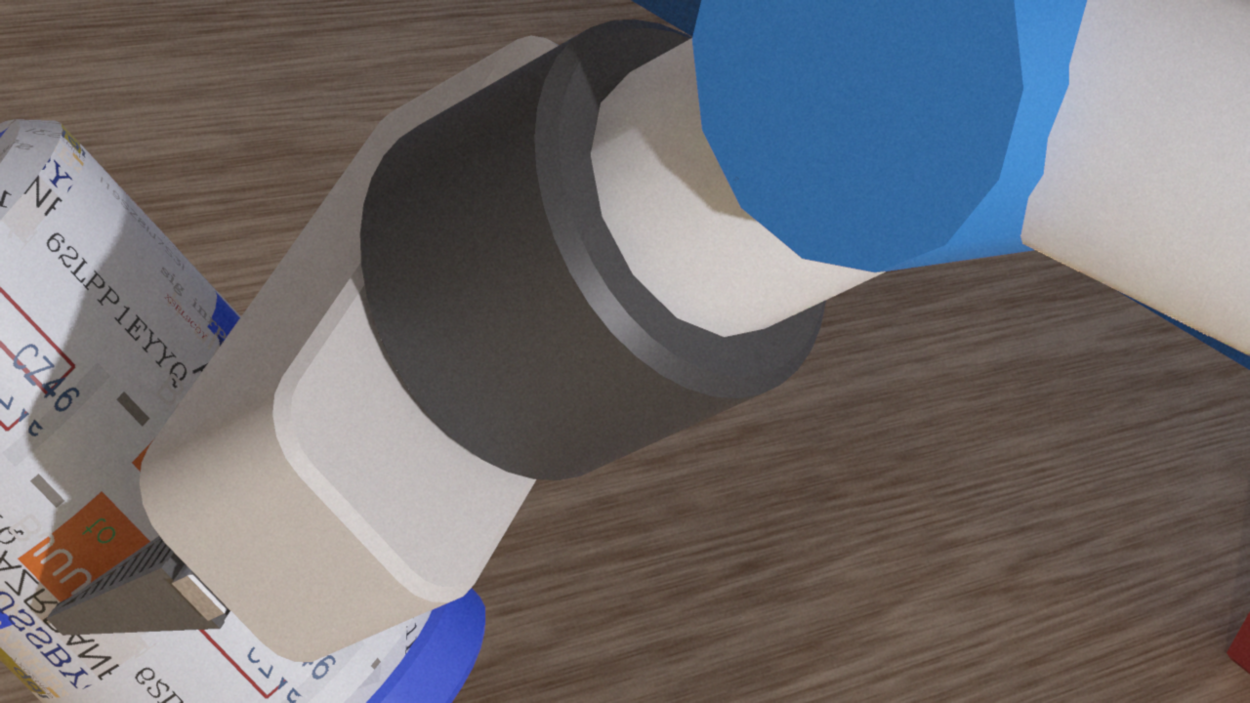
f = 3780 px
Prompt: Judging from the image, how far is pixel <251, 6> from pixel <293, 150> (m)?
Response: around 0.25 m

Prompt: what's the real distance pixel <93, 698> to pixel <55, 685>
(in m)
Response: around 0.01 m

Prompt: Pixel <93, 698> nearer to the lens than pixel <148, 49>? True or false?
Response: true

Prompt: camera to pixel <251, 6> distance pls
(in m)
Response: around 3.28 m

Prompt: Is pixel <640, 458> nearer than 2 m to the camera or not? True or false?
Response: false

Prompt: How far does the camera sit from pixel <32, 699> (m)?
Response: around 2.30 m

